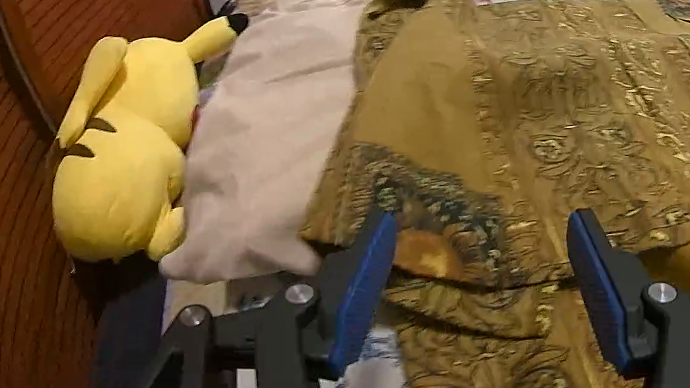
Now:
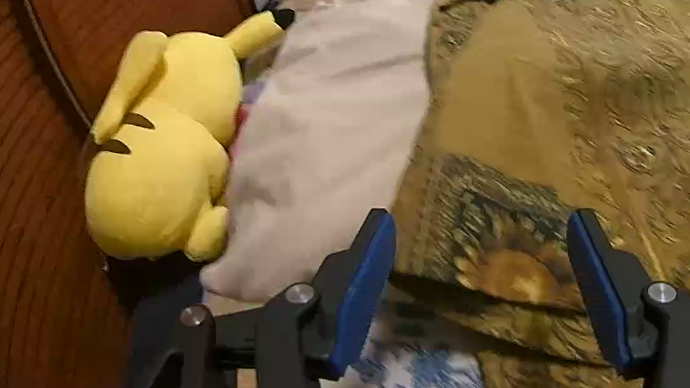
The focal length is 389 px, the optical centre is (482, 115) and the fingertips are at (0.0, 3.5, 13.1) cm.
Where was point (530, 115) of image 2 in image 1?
[442, 112]
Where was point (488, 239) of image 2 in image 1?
[399, 218]
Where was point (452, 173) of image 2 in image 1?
[368, 161]
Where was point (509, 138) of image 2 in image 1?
[421, 131]
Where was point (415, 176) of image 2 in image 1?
[336, 165]
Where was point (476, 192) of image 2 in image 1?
[389, 178]
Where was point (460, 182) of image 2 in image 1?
[375, 169]
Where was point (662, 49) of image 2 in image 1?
[578, 49]
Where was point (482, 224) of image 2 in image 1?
[394, 205]
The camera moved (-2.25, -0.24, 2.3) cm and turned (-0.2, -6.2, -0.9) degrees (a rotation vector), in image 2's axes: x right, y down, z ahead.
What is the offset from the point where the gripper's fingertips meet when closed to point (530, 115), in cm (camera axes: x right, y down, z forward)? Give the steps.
Same point in image 1: (442, 112)
Lens distortion: small
Corrected for the turn = (442, 112) rotated by (0.2, 6.2, 0.9) degrees = (484, 110)
Disparity in x = 484 - 530 = -46 px
Pixels from centre = 484 - 482 = 2 px
Depth = (focal length * move right - pixels from centre * move ahead) / disparity = (389 * (-2.25) - 2 * 2.3) / (-46) = (-875.25 - 4.6) / (-46) = -879.85 / (-46) = 19.1 cm
Right of the camera = (x - centre x) * depth / focal length = (530 - 482) * 19.1 / 389 = 2.4 cm
Down from the camera = (y - centre y) * depth / focal length = (115 - 115) * 19.1 / 389 = 0.0 cm
Offset = (right, down, depth) - fingertips = (2.4, 0.0, 19.1) - (0.0, 3.5, 13.1) = (2.4, -3.5, 6.0) cm
Is that point where the fingertips would close? no
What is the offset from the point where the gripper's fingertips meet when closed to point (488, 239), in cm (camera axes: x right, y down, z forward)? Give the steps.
Same point in image 1: (399, 218)
Lens distortion: too large to triangulate
Depth ~ 14.1 cm
Right of the camera = (x - centre x) * depth / focal length = (488 - 482) * 14.1 / 389 = 0.2 cm
Down from the camera = (y - centre y) * depth / focal length = (239 - 115) * 14.1 / 389 = 4.5 cm
Offset = (right, down, depth) - fingertips = (0.2, 4.5, 14.1) - (0.0, 3.5, 13.1) = (0.2, 1.0, 1.0) cm
Is that point where the fingertips would close? maybe
